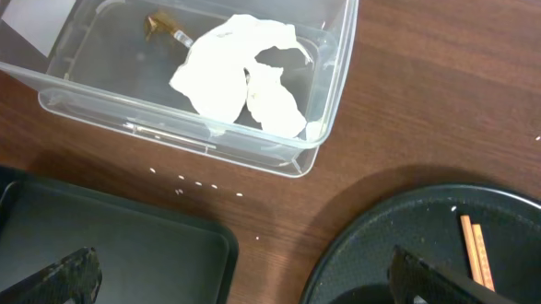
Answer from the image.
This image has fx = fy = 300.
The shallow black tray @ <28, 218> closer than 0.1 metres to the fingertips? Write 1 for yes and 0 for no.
0
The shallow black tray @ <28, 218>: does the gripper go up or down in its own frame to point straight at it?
down
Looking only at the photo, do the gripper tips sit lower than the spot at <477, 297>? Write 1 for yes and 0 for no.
0
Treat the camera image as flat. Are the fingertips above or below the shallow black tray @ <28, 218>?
below
